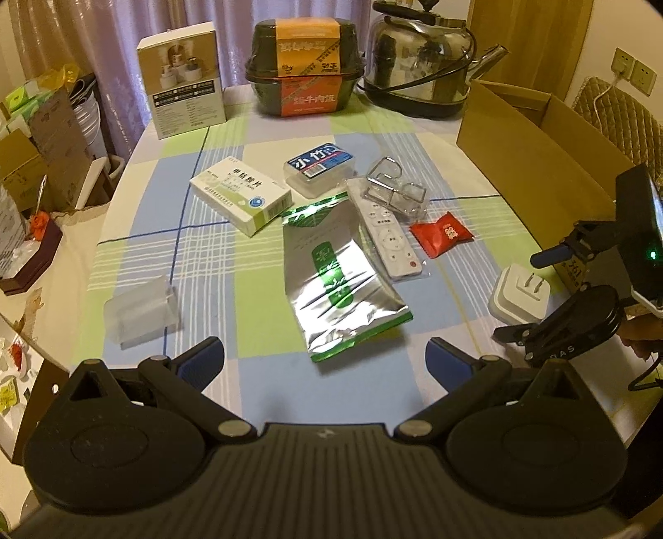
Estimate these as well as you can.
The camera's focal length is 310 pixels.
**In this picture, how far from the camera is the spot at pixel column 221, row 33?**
Looks like 108.1 centimetres.

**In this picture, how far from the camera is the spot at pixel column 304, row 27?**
Looks like 37.5 centimetres.

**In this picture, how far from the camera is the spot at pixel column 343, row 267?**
Looks like 24.3 centimetres.

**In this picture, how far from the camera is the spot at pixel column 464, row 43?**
Looks like 41.6 centimetres.

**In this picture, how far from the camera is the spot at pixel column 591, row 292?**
Looks like 17.5 centimetres.

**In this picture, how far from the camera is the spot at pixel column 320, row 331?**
Looks like 22.7 centimetres.

